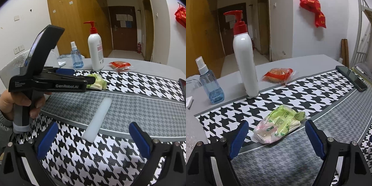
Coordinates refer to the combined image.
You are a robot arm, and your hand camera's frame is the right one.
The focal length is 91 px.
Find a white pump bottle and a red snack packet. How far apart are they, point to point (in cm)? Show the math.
White pump bottle: pixel (245, 58), depth ≈ 15.3 cm
Red snack packet: pixel (277, 74), depth ≈ 25.2 cm
Difference across the image ≈ 6.0 cm
Depth difference = 25.2 − 15.3 = 9.9 cm
Total distance = √(difference across the image² + depth difference²) = √(6.0² + 9.9²) = 11.6 cm
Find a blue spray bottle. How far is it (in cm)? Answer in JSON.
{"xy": [211, 86], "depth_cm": 18.1}
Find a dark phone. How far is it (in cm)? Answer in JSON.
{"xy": [351, 78], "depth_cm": 26.2}
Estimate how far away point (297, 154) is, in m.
0.125
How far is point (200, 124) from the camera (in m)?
0.157
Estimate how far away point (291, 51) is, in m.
1.194
